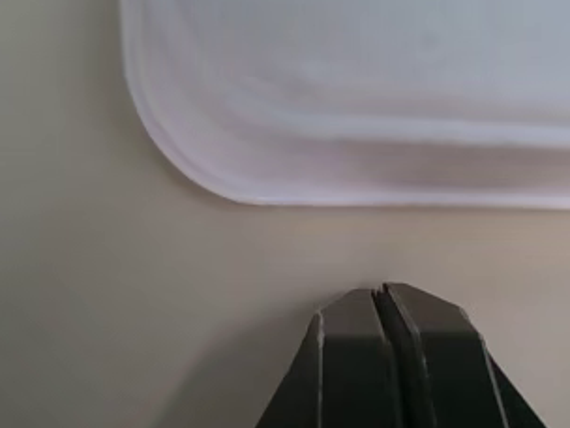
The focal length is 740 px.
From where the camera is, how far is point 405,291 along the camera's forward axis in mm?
77

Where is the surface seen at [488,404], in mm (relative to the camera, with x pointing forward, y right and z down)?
(64, 18, 17)

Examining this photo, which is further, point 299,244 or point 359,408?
point 299,244

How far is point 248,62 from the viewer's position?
83 mm

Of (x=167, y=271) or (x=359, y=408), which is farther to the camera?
(x=167, y=271)

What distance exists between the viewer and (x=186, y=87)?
0.085 meters

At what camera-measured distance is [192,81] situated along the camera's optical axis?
0.275ft

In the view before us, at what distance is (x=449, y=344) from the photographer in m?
0.069

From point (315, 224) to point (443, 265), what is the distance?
0.020 m

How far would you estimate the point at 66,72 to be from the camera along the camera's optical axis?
98mm

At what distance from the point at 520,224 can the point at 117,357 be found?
0.064 meters

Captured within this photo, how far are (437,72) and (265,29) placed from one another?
22mm

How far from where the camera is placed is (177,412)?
8.8 cm

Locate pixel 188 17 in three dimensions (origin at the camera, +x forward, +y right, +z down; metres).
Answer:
(0.083, -0.010, -0.021)

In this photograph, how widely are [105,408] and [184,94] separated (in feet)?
0.122

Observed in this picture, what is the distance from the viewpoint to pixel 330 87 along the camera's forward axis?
8.4 centimetres

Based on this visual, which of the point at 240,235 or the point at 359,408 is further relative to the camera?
the point at 240,235

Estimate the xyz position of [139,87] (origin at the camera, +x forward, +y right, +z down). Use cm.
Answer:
(9.4, -1.8, -1.5)

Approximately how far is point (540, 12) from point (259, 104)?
43 millimetres

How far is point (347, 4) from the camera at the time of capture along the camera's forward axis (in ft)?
0.290

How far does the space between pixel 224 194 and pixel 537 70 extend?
0.142ft
